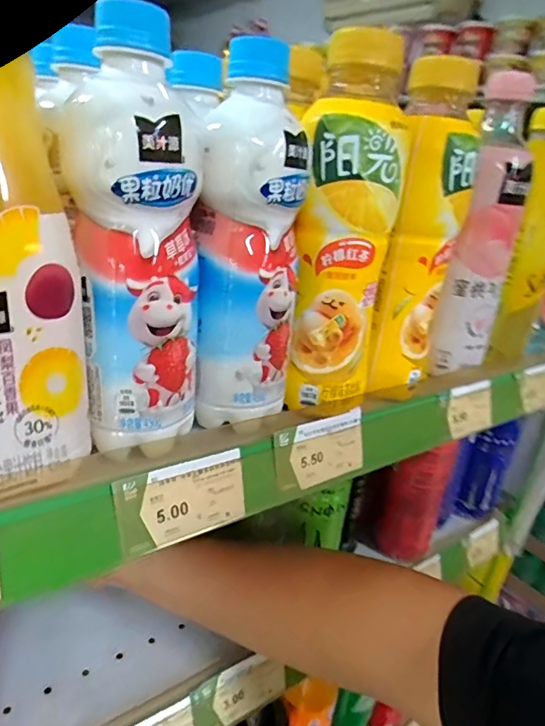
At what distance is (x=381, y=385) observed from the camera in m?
0.341

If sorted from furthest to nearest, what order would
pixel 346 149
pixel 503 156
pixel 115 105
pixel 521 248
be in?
pixel 521 248, pixel 503 156, pixel 346 149, pixel 115 105

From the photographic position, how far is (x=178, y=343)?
0.774ft

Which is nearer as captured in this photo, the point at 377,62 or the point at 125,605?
the point at 377,62

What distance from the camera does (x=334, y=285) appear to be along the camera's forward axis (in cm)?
28.4

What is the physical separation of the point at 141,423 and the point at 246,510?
0.082 meters

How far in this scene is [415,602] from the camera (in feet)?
0.964

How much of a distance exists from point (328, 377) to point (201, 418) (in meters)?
0.081

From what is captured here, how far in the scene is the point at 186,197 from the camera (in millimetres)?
215

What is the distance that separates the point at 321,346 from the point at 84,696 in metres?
0.290

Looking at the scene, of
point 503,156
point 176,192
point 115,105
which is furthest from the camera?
point 503,156

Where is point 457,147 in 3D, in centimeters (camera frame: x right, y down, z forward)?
(10.8, -12.6, 28.6)

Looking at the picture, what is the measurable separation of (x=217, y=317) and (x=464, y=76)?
201mm

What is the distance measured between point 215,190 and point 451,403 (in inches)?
9.91

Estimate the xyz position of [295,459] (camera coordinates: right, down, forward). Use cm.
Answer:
(1.4, 5.8, 29.5)

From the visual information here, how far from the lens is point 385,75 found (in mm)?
265

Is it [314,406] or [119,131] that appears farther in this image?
[314,406]

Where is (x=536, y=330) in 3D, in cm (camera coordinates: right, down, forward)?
(24.2, -3.0, 44.9)

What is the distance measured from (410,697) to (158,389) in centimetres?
22.9

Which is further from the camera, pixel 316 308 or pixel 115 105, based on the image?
pixel 316 308

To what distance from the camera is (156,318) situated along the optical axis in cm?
22.3

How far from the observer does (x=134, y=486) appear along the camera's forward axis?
0.239 metres

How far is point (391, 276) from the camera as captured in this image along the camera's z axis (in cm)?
32.2
